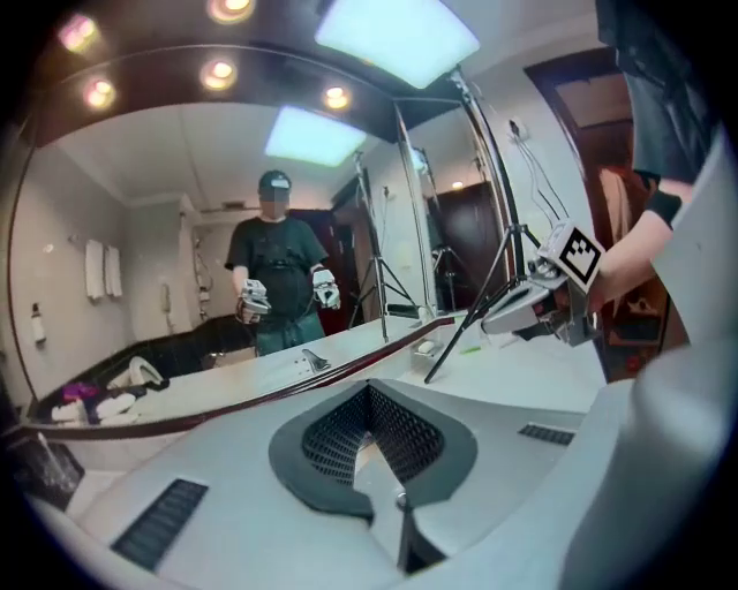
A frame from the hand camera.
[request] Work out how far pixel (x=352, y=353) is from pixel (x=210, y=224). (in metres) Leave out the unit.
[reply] 2.212
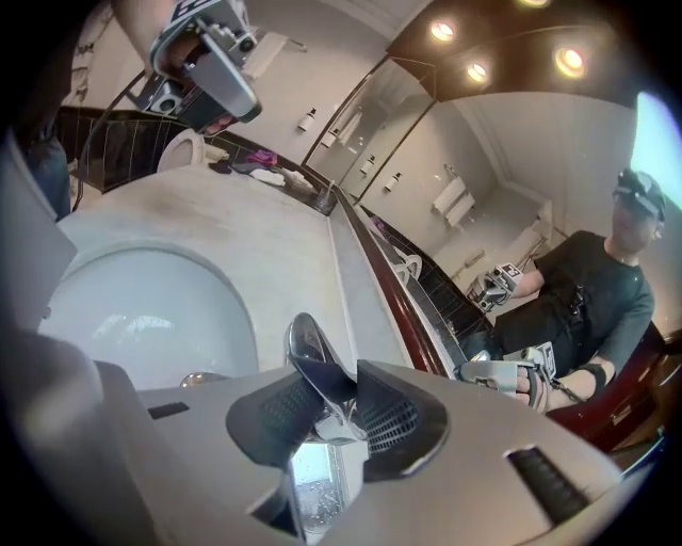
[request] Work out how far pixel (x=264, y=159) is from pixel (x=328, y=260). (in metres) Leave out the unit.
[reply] 0.925
